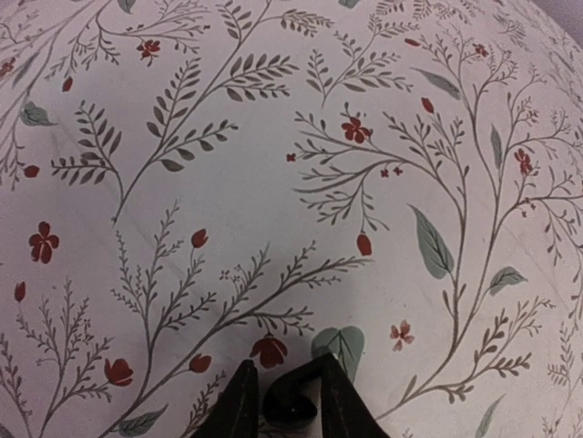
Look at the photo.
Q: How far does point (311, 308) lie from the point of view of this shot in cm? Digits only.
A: 10.6
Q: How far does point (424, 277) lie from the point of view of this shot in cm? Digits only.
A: 11.4
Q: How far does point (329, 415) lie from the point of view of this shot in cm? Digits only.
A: 7.7
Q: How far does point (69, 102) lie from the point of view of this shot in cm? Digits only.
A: 12.1
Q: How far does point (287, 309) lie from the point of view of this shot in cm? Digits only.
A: 10.5
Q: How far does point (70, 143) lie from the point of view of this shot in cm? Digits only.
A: 11.4
